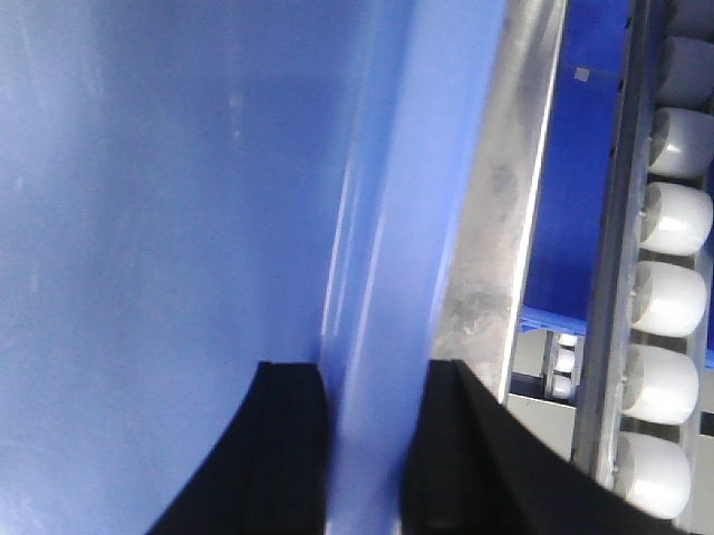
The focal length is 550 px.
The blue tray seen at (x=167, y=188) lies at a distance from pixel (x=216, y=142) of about 0.8 inches.
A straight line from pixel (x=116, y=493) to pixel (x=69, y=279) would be 2.6 inches long.
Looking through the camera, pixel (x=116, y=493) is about 6.7 inches away.
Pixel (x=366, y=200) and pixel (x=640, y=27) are 9.5 inches apart.
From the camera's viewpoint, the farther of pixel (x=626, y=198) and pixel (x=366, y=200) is pixel (x=626, y=198).
